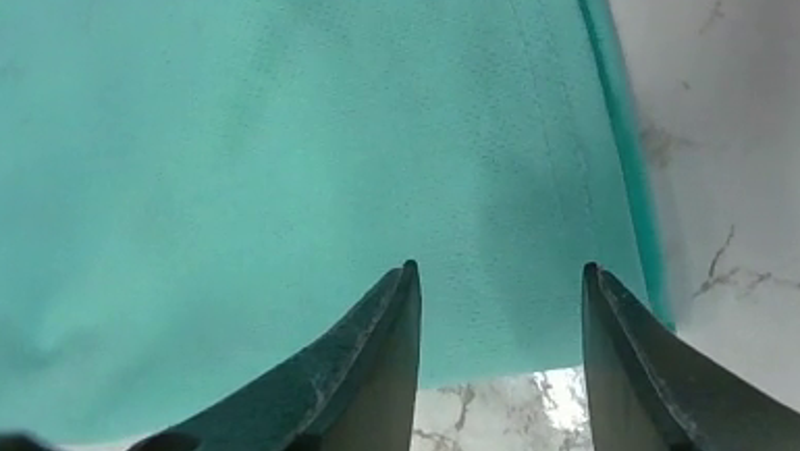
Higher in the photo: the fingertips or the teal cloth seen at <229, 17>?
The teal cloth seen at <229, 17>.

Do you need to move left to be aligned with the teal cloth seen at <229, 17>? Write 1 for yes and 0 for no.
1

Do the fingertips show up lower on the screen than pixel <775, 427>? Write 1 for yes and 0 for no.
0.

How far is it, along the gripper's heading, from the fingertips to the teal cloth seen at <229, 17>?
68 millimetres.

